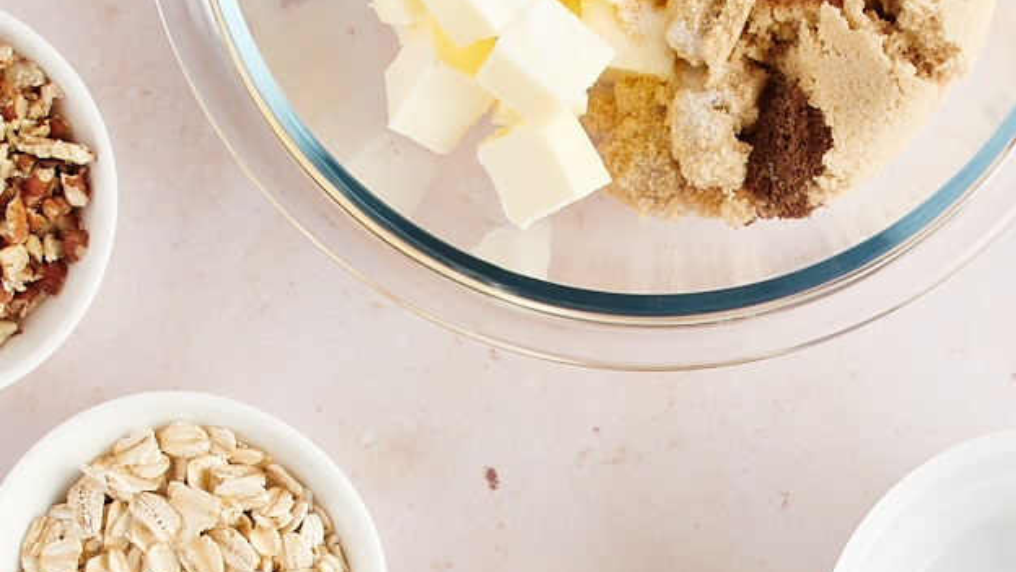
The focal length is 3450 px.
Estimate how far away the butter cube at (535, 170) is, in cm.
84.5
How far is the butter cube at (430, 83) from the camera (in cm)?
85.4
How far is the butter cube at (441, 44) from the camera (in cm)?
85.2
